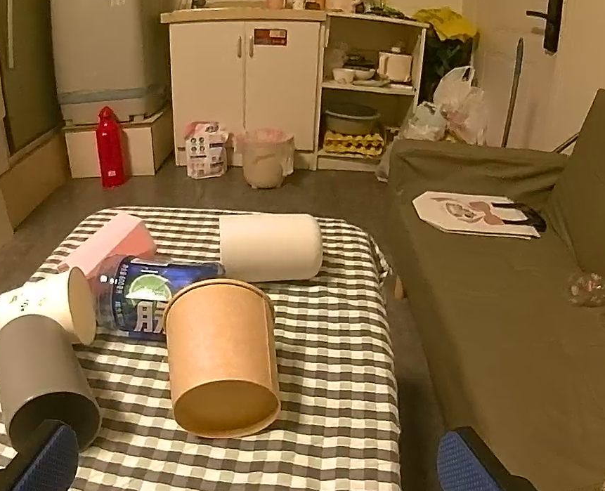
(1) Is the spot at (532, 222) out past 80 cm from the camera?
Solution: Yes
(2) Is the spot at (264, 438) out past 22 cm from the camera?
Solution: Yes
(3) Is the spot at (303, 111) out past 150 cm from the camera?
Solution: Yes
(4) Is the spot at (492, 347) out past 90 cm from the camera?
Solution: No
